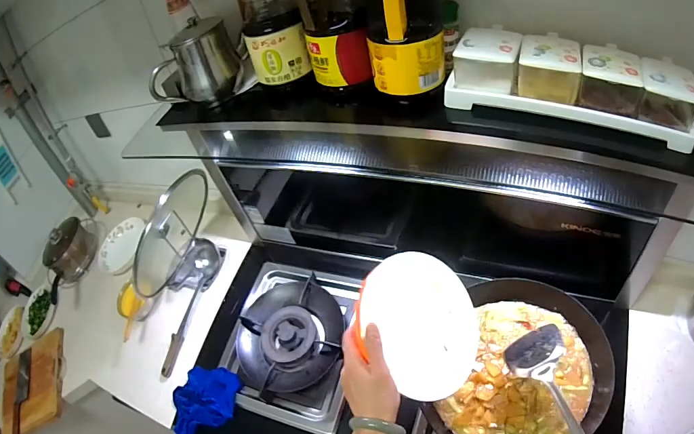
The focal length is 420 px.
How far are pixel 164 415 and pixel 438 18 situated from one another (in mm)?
891

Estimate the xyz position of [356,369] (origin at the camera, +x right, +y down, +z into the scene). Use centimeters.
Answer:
(0.6, 17.1, 45.4)

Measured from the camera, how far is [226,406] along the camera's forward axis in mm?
767

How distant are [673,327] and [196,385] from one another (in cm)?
101.2

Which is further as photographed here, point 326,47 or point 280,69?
point 280,69

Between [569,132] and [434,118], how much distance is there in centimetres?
17.6

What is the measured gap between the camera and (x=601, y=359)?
0.547 meters

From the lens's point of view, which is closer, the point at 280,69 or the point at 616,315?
the point at 280,69

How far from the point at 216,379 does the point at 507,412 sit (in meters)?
0.580

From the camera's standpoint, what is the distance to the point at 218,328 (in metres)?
0.912

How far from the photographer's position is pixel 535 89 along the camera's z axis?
428mm

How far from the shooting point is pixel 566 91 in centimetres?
41.0

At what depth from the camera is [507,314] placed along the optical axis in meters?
0.663

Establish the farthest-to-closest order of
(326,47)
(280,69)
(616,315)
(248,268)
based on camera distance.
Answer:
(248,268), (616,315), (280,69), (326,47)

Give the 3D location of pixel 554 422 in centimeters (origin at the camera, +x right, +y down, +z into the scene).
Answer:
(30.9, 31.6, 52.6)

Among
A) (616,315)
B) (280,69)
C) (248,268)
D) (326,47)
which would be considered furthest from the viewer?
(248,268)

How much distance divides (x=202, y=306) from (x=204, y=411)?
262mm

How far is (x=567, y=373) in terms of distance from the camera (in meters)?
0.571

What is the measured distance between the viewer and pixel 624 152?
1.355ft

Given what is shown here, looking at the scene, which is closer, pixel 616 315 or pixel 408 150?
pixel 408 150

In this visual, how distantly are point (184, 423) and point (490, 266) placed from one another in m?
0.753

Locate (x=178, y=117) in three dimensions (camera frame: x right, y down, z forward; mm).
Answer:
(-320, -188, 714)

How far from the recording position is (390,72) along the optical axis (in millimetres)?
472
